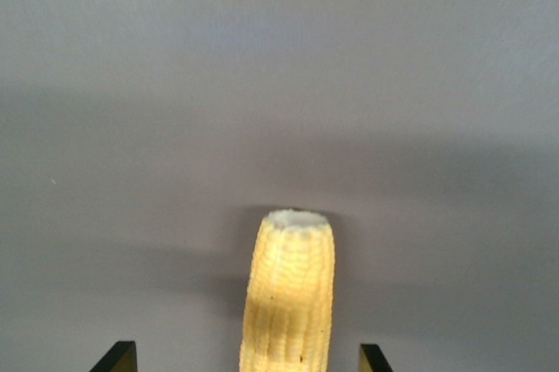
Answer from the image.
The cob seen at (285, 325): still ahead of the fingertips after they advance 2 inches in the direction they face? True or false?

false

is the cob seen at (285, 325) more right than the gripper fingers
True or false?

true

